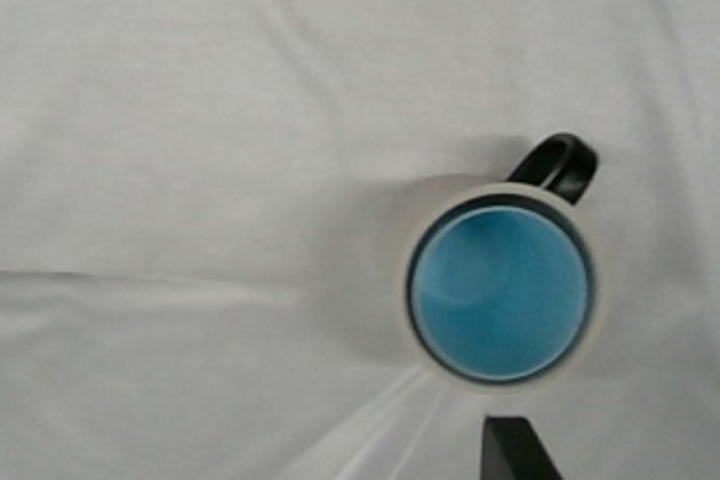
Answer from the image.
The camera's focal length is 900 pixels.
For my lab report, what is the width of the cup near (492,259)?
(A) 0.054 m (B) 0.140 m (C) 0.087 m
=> (C) 0.087 m
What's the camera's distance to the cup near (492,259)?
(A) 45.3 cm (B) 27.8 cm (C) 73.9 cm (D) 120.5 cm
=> (A) 45.3 cm
